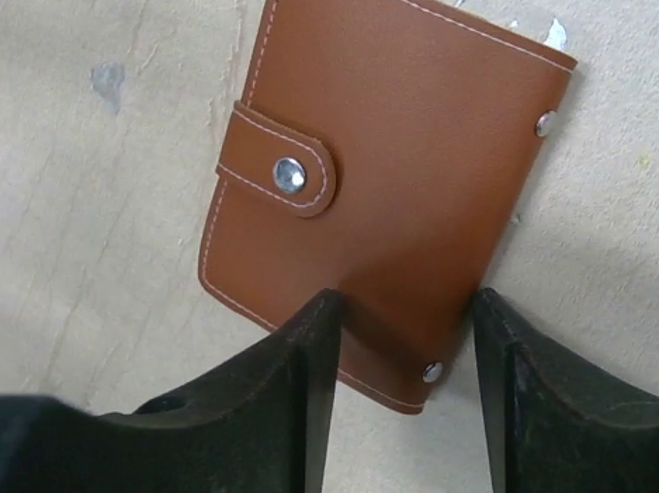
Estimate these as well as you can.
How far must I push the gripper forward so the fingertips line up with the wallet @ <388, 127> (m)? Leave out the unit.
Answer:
0.027
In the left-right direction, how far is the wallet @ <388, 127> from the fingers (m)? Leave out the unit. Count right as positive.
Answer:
-0.004
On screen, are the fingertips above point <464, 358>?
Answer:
yes
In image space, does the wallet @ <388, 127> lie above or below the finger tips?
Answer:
above
